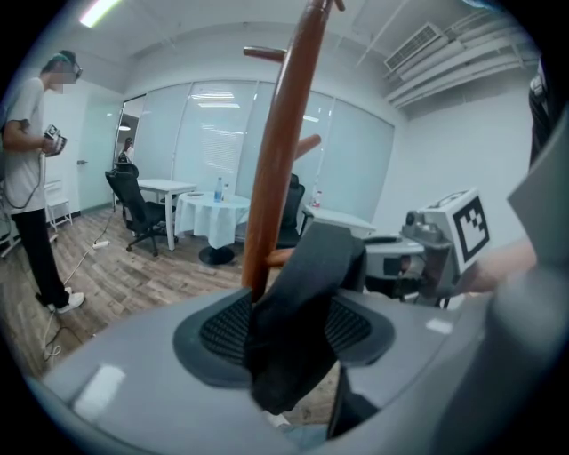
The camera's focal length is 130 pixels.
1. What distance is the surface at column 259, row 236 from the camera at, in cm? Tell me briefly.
Around 12 centimeters.
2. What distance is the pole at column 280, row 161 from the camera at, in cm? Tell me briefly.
Around 11 centimeters.
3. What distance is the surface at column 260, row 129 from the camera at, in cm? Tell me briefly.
Around 158 centimeters.
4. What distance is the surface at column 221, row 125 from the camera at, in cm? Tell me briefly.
Around 152 centimeters.
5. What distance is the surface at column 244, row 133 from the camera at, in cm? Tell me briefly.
Around 158 centimeters.
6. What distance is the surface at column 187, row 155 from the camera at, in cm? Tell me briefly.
Around 161 centimeters.
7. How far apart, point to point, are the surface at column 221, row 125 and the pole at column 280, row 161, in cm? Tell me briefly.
Straight line: 212 centimeters.
